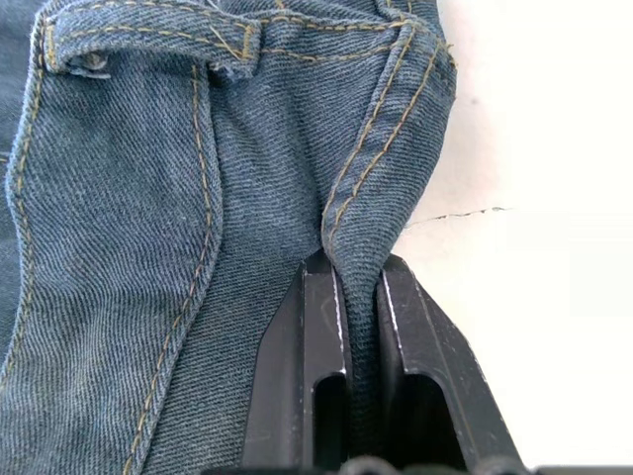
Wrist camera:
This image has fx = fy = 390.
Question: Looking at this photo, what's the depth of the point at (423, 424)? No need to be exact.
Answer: 0.06m.

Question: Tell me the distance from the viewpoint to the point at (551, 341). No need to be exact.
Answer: 0.09m.

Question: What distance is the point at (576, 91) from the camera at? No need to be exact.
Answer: 0.11m.

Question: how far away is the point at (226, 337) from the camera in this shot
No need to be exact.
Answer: 0.09m.

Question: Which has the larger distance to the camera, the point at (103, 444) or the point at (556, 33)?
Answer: The point at (556, 33).

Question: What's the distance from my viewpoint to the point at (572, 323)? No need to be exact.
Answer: 0.09m.

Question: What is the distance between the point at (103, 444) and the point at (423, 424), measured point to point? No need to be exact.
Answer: 0.07m.

